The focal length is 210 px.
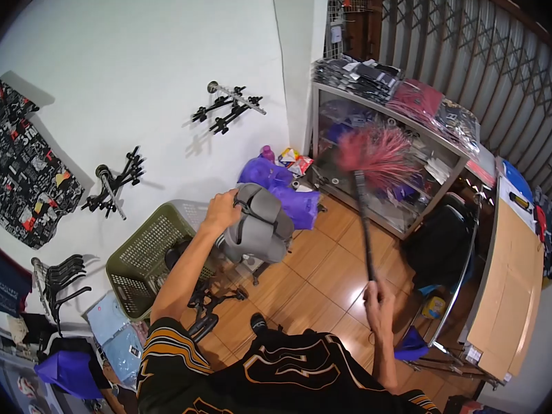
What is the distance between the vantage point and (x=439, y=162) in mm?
909

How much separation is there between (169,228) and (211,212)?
32.34 inches

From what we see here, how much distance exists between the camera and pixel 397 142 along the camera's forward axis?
0.419 metres

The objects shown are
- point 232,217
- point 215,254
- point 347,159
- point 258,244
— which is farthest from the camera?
point 215,254

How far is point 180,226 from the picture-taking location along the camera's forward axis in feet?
3.803

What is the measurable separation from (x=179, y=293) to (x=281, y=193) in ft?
2.951

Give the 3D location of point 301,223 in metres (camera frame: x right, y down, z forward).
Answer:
(0.154, 0.098, 1.257)

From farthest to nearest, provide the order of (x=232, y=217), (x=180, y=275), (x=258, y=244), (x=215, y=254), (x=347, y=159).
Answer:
1. (x=215, y=254)
2. (x=258, y=244)
3. (x=232, y=217)
4. (x=347, y=159)
5. (x=180, y=275)

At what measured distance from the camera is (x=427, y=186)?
47.84 inches

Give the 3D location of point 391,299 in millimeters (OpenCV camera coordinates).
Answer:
(256, 202, 385)

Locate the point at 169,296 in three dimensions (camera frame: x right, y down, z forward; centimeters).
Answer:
(-22.1, 18.4, 37.2)

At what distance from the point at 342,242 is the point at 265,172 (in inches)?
35.56

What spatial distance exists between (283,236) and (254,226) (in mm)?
159

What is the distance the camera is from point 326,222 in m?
1.786

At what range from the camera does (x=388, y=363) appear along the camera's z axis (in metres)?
0.326

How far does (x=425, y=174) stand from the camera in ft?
3.859

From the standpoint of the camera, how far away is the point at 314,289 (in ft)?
4.913

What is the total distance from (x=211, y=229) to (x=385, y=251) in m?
1.570

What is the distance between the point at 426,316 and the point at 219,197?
1.632m

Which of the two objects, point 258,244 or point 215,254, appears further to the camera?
point 215,254

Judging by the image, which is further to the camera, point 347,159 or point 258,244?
point 258,244

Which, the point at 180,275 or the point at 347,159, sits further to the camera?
the point at 347,159

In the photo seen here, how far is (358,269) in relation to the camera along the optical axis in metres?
1.522
